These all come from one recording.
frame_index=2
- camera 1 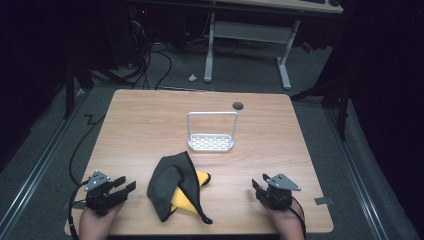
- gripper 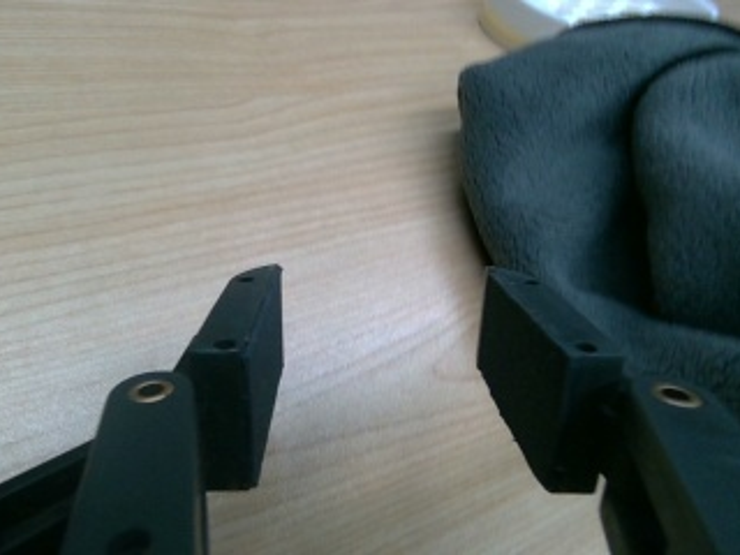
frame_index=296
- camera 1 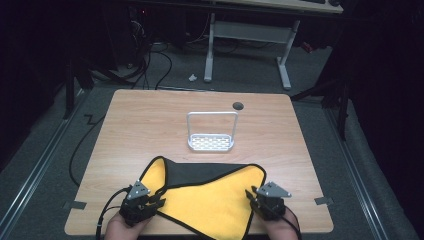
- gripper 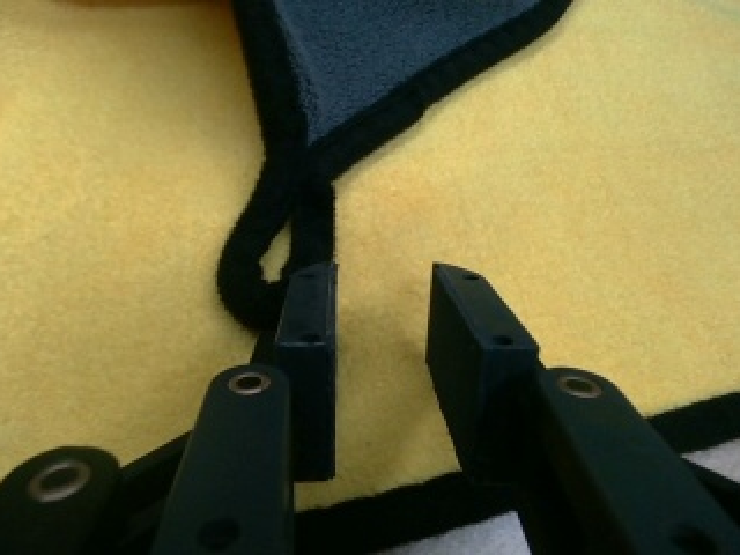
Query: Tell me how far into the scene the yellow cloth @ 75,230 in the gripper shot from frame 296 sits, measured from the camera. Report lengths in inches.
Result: 5.2
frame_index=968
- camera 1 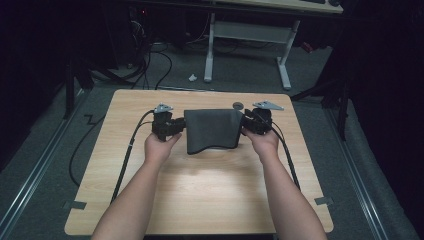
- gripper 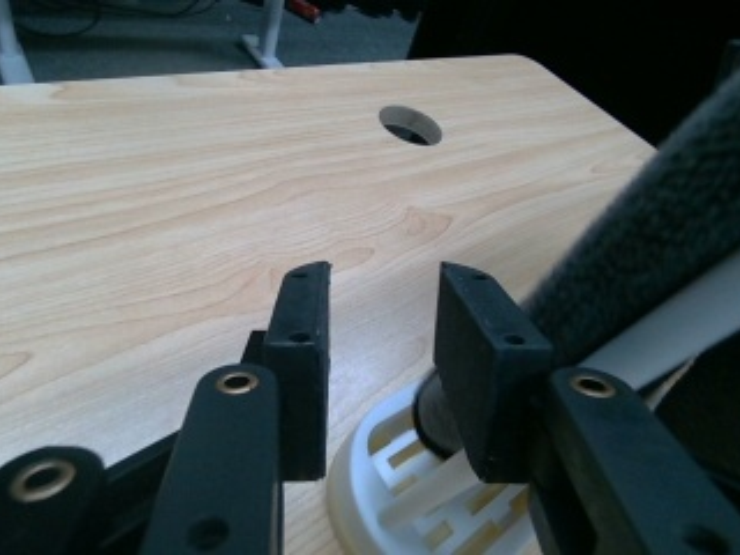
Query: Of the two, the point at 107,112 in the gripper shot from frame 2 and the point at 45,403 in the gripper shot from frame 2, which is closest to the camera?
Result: point at 45,403 in the gripper shot from frame 2
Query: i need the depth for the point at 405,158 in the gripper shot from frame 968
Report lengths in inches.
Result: 13.5
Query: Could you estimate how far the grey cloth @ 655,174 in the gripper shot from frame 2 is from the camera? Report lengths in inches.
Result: 6.0
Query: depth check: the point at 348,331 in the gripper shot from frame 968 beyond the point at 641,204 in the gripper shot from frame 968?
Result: Yes
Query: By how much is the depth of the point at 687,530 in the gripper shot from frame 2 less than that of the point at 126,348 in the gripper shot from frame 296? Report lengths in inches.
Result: 2.9
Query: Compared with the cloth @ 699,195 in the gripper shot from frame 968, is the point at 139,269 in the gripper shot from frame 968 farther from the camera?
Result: Yes
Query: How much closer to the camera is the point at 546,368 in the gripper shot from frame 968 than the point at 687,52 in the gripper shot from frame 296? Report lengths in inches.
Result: 5.4
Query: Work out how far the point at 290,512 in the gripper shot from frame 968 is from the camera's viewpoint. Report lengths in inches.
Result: 6.7
